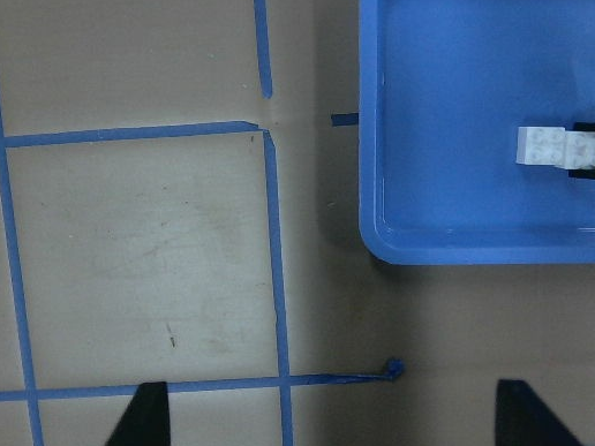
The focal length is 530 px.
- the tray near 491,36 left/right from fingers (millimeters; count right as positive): 155
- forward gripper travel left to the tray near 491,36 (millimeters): 319
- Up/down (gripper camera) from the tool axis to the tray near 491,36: up
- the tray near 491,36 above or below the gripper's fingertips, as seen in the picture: above
